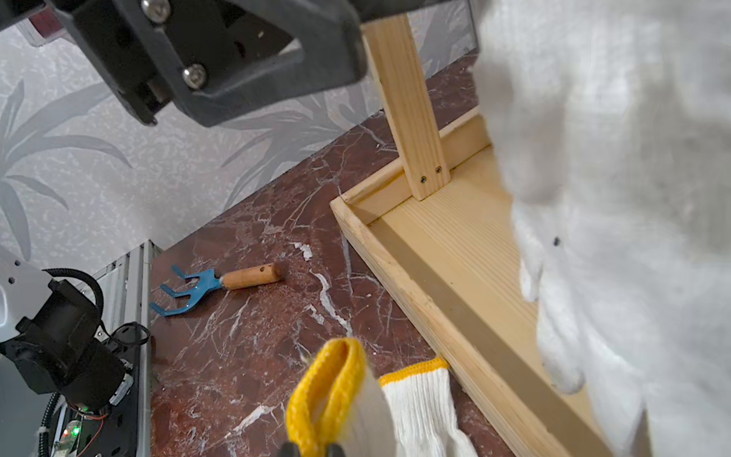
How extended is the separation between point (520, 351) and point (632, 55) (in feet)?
0.985

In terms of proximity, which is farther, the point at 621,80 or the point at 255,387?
the point at 255,387

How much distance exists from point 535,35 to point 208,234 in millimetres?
646

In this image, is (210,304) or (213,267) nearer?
(210,304)

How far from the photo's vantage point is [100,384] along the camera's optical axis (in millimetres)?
439

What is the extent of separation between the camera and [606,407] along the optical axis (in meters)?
0.145

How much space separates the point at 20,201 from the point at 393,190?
0.607 meters

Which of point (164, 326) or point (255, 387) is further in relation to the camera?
point (164, 326)

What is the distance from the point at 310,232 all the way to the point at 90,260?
447 millimetres

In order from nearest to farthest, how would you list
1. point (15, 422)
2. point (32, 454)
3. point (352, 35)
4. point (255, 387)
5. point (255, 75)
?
point (352, 35), point (255, 75), point (255, 387), point (32, 454), point (15, 422)

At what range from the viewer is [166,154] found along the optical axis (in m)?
0.687

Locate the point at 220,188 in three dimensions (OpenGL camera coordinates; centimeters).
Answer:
(-27.1, 6.9, -74.9)

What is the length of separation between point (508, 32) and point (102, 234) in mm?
778

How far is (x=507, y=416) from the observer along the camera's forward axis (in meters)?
0.276

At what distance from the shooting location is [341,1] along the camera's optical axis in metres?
0.085

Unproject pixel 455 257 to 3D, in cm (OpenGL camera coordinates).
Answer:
(8.7, -2.6, -44.1)

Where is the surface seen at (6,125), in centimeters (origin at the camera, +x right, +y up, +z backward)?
(-54.9, 14.6, -57.1)

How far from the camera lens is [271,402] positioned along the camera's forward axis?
0.401m

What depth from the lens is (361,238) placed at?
440 millimetres

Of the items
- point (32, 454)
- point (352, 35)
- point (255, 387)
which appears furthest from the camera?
point (32, 454)

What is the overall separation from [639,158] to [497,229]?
0.361 m

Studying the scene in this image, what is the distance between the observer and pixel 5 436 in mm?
490

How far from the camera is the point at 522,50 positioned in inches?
4.20
